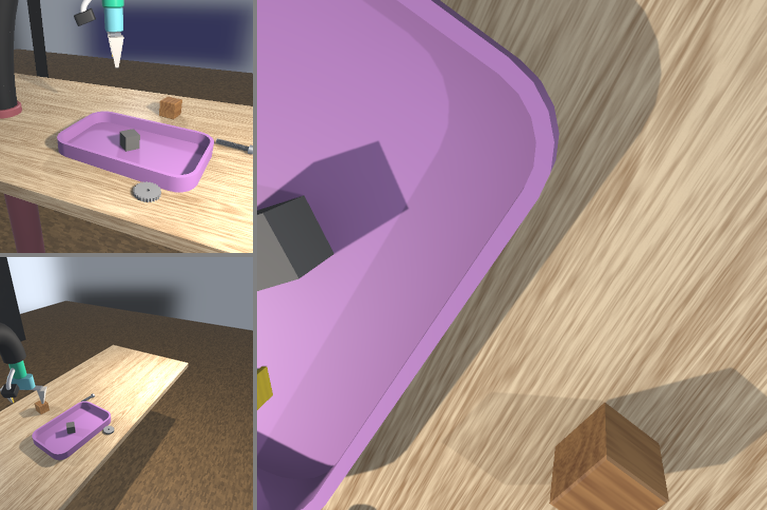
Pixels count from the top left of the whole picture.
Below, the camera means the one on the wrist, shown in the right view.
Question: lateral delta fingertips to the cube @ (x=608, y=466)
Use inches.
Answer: Looks like 0.8 inches right.

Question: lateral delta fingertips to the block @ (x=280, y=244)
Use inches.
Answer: Looks like 4.8 inches left.

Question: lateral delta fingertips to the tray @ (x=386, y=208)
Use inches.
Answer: Looks like 3.5 inches left.

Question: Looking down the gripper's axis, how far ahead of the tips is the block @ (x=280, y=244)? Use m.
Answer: Around 0.116 metres to go.

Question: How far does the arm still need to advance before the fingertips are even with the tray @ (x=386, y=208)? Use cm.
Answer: Roughly 14.7 centimetres.

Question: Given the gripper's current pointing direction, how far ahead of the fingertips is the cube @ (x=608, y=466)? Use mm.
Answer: Looks like 110 millimetres.

